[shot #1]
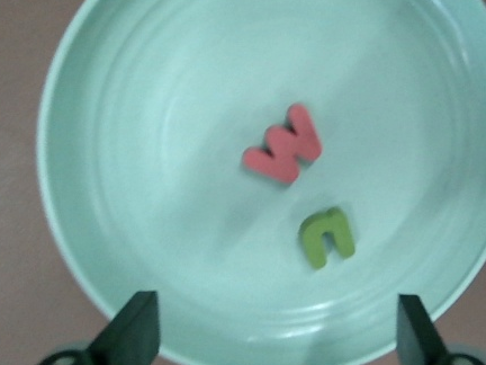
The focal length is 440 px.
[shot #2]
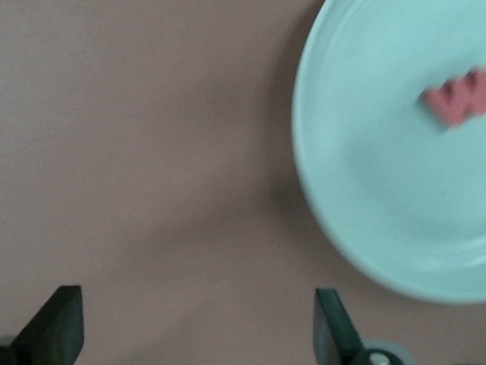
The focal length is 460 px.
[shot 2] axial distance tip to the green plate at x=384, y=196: 3.1 inches
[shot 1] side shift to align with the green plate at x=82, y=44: left: 2.8 inches
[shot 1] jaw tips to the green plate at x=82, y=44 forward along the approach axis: 0.2 inches
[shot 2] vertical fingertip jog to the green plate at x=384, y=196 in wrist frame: up: 0.8 inches
